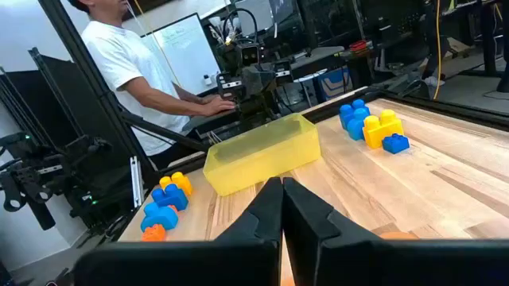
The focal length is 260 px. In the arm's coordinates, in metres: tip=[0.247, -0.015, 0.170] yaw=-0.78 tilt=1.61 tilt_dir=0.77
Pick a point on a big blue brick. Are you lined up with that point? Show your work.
Big blue brick: pixel (396, 143)
Going straight down, the gripper lands: below the image
Offset right in the image: about 0.186 m
Offset up in the image: about 0.331 m
Image right, in the arm's axes = (cos(yaw), sin(yaw)) = (cos(-0.78), sin(-0.78)) = (0.711, -0.703)
Image up, in the arm's axes = (-sin(yaw), cos(yaw)) = (0.703, 0.711)
Move = offset right * image right + offset up * image up = 0.186 * (0.711, -0.703) + 0.331 * (0.703, 0.711) = (0.365, 0.105) m
Goal = tip + move = (0.247, -0.015) + (0.365, 0.105) = (0.612, 0.090) m
Distance to move = sqrt(0.365^2 + 0.105^2) = 0.380 m
Lined up (within 0.02 m)? 0.380 >= 0.02, so no
